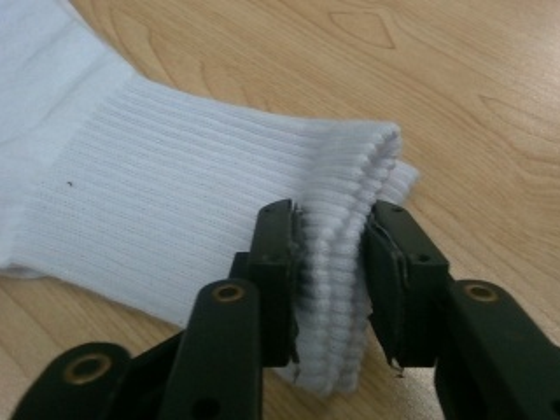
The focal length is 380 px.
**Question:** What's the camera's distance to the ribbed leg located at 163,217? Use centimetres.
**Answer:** 9.9 cm.

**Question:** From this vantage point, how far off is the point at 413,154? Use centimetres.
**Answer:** 12.8 cm.

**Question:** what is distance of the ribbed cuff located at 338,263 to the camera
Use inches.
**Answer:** 3.3 in.

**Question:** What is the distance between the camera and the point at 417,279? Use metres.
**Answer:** 0.068 m.

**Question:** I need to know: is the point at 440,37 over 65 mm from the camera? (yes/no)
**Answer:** Yes.

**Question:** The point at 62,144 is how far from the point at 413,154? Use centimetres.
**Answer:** 10.8 cm.

